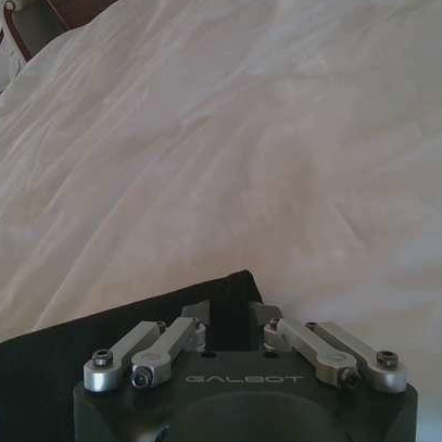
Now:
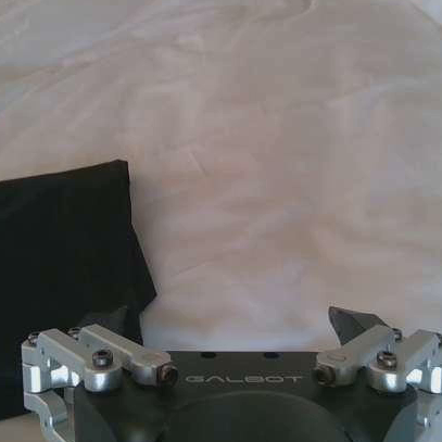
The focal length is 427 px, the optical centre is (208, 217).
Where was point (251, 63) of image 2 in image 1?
[393, 72]
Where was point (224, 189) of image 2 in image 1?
[384, 252]
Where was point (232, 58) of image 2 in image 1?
[367, 71]
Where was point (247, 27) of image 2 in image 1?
[379, 29]
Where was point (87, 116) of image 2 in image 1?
[208, 179]
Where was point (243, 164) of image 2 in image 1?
[407, 211]
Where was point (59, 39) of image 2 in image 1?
[177, 100]
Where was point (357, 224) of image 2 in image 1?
out of view
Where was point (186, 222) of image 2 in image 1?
[338, 305]
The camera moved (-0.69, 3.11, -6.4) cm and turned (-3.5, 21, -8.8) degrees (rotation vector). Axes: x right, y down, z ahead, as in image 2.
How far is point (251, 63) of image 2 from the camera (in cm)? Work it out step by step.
Match in image 1: (393, 72)
Lens distortion: small
Corrected for the turn = (393, 72) rotated by (3.5, -21, 8.8) degrees = (248, 73)
Disparity in y = 73 − 63 = 10 px
Pixels from centre = 73 − 217 = -144 px
Depth = (focal length × move down − pixels from centre × move ahead) ÷ disparity = (427 × 3.11 − (-144) × (-6.4)) ÷ 10 = (1327.97 − 921.6) ÷ 10 = 406.37 ÷ 10 = 40.6 cm
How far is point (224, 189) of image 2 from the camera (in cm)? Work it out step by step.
Match in image 1: (384, 252)
Lens distortion: small
Corrected for the turn = (384, 252) rotated by (3.5, -21, 8.8) degrees = (214, 237)
Disparity in y = 237 − 189 = 48 px
Pixels from centre = 237 − 217 = 20 px
Depth = (focal length × move down − pixels from centre × move ahead) ÷ disparity = (427 × 3.11 − 20 × (-6.4)) ÷ 48 = (1327.97 − (-128)) ÷ 48 = 1455.97 ÷ 48 = 30.3 cm
